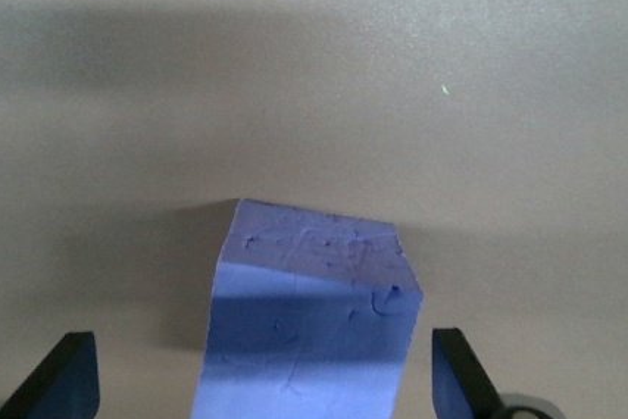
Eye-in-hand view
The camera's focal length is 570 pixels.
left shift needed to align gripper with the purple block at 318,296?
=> no
